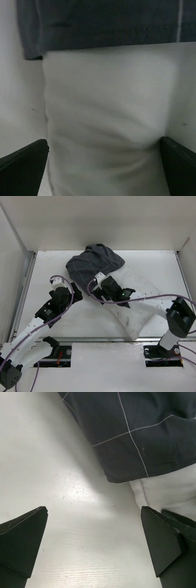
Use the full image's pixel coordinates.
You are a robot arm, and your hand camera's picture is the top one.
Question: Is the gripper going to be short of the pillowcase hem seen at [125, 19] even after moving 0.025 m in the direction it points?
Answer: yes

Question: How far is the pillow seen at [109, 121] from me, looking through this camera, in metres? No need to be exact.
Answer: approx. 0.13 m

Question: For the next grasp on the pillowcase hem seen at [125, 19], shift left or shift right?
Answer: right

